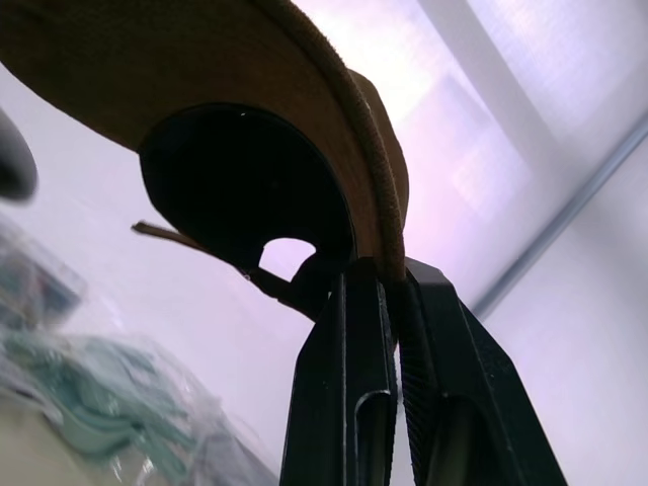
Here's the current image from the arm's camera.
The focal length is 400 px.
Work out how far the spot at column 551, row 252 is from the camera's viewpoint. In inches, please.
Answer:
33.6 in
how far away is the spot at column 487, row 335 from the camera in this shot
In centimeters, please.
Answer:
7.1 cm
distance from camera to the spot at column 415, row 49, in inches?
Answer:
30.8 in
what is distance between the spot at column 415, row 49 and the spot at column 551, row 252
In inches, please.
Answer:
20.2 in
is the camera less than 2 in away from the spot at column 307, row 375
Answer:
no
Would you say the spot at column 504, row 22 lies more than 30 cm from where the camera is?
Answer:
yes
